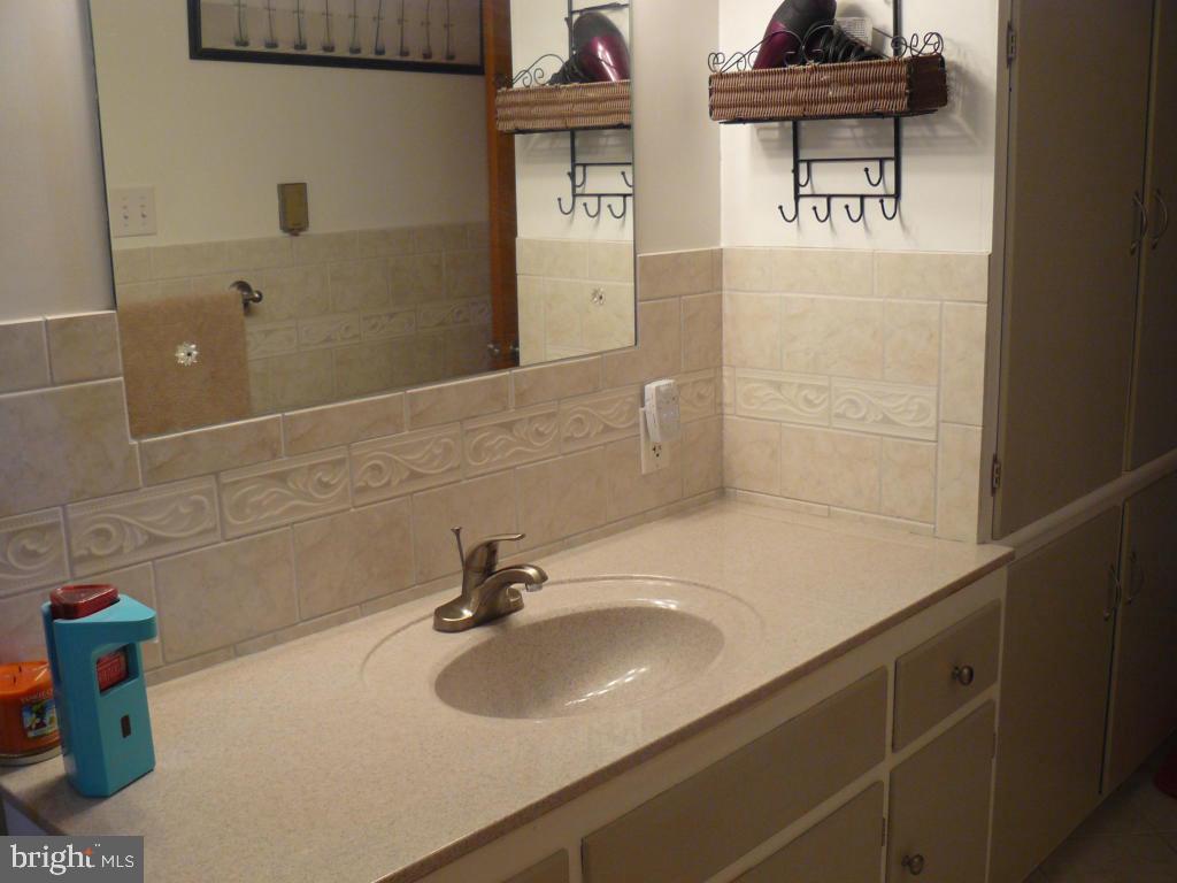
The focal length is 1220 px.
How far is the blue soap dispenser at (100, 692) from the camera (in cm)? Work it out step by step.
Edges: (93, 589), (109, 797)
Real span: about 21.5 cm
Span in the image = sqrt((109 - 93)^2 + (797 - 589)^2) = 209 px
Depth = focal length * real span / span in the image = 1220 * 21.5 / 209 = 125.5 cm
